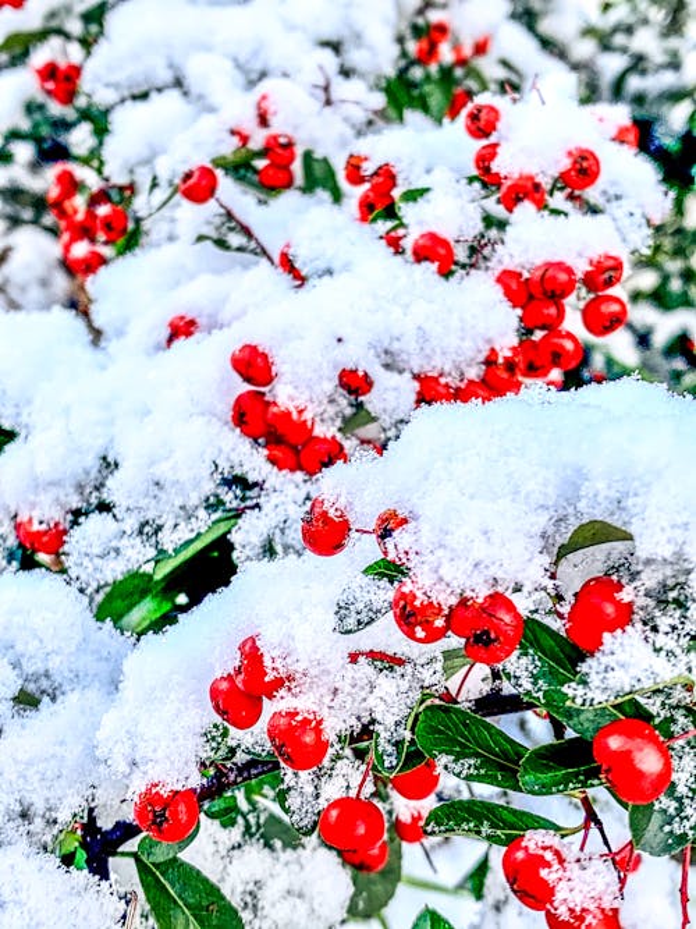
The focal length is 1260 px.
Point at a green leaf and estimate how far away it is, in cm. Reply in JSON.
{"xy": [485, 821], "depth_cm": 12.9}
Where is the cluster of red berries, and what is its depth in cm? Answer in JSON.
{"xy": [279, 419], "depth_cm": 16.4}
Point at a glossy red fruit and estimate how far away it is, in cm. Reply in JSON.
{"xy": [634, 761], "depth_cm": 11.1}
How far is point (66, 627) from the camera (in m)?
0.16
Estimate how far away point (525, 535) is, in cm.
12.2
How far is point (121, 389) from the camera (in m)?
0.18
